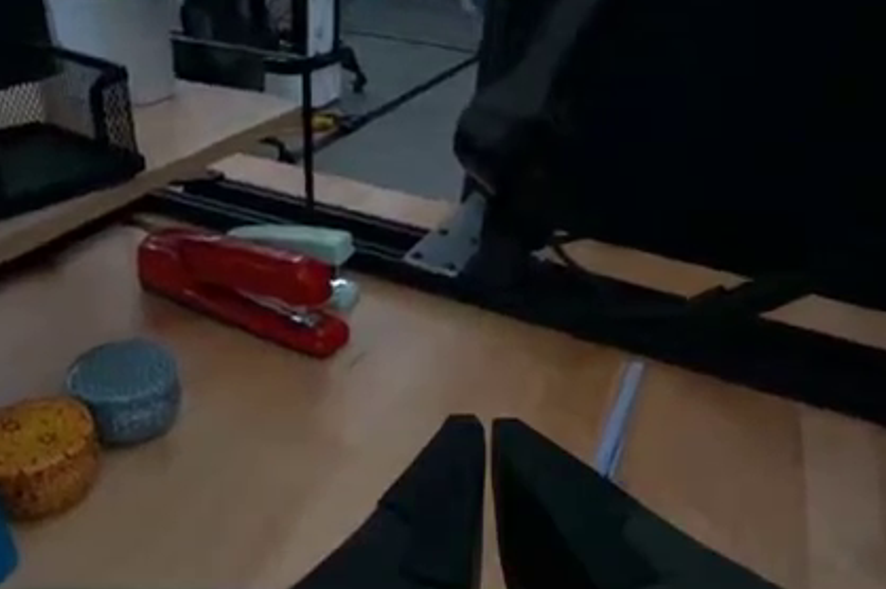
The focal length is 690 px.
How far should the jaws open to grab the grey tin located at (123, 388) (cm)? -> 5.4
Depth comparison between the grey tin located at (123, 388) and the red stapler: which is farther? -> red stapler
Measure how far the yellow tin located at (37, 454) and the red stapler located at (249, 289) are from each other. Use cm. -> 20.0
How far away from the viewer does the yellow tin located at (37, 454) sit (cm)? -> 34.6
